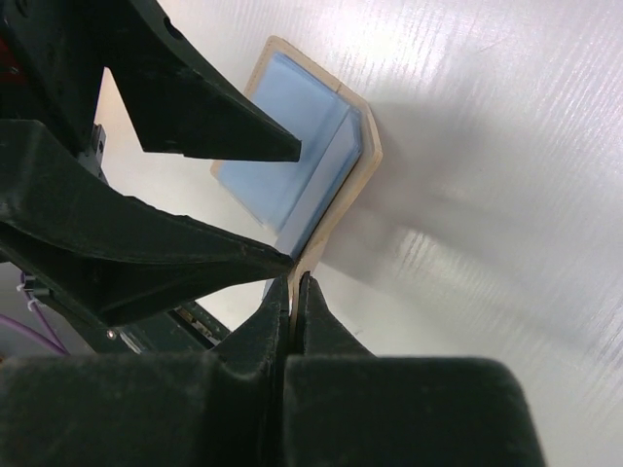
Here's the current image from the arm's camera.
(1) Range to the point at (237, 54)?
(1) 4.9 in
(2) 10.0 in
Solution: (2) 10.0 in
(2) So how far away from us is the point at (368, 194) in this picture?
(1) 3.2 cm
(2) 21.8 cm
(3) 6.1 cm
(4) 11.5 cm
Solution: (2) 21.8 cm
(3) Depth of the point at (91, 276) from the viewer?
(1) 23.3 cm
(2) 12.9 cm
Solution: (2) 12.9 cm
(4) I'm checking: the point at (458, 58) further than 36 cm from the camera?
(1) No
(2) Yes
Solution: (1) No
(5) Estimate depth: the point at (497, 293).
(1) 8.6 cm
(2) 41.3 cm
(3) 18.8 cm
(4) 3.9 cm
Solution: (3) 18.8 cm
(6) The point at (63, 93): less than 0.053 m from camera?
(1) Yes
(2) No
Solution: (2) No
